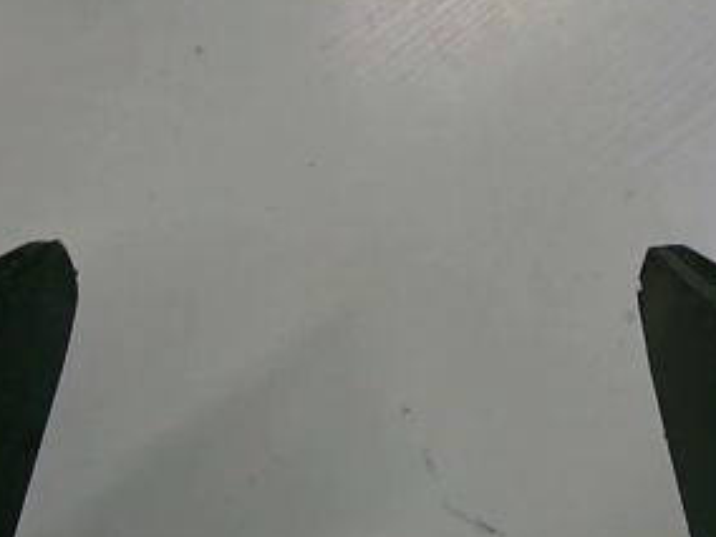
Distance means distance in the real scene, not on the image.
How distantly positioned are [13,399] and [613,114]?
282 mm

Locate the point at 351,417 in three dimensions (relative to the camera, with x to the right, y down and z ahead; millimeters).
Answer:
(-2, 53, 376)

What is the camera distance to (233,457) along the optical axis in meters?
0.376

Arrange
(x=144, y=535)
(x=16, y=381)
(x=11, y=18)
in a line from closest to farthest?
1. (x=16, y=381)
2. (x=11, y=18)
3. (x=144, y=535)

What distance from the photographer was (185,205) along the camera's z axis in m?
0.361

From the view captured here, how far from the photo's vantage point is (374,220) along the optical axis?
36.6 cm

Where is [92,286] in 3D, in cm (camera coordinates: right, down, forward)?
(-9.6, 0.5, 36.4)

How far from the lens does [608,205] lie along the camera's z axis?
36.9cm

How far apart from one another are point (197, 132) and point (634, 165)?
16.3cm

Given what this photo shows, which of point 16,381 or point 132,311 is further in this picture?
point 132,311

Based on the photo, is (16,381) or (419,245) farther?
(419,245)

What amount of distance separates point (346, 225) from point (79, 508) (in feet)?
0.467

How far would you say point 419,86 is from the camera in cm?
36.0

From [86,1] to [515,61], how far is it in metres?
0.158

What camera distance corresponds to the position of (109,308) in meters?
0.365

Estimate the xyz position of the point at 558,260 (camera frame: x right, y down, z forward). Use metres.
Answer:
(0.076, -0.004, 0.371)

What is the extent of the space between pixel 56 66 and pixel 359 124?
0.364 ft

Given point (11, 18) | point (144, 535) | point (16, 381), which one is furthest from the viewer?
point (144, 535)

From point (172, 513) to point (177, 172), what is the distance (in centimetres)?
12.6

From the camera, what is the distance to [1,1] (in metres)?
0.348

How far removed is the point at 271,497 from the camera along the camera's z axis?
1.241 feet

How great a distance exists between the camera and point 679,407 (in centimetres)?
13.3

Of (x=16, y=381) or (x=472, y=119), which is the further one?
(x=472, y=119)
